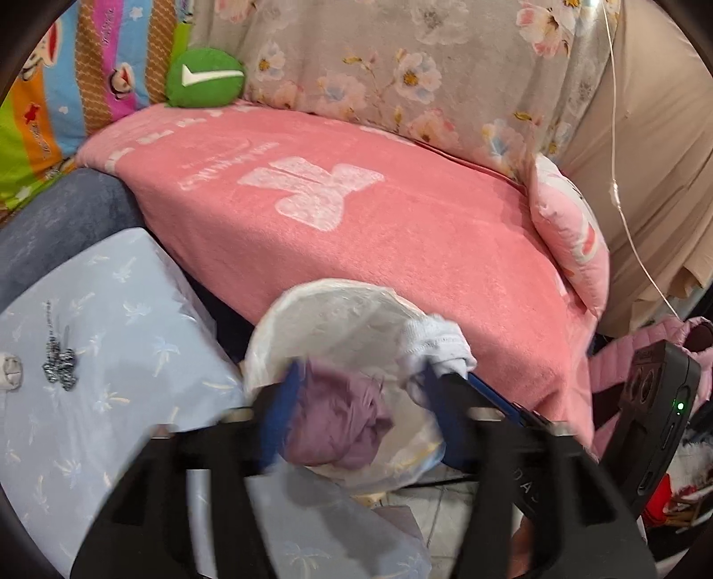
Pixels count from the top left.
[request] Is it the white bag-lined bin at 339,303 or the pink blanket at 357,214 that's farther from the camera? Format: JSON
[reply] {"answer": "pink blanket"}
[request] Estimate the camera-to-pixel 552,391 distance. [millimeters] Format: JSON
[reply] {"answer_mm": 350}
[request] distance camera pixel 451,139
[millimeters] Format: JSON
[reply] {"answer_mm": 765}
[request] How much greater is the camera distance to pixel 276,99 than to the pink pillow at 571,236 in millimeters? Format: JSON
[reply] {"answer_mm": 379}
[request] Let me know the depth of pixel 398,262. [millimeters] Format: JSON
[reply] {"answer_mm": 389}
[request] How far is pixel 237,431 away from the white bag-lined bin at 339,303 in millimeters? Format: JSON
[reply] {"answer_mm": 310}
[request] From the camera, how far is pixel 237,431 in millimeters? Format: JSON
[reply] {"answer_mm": 72}
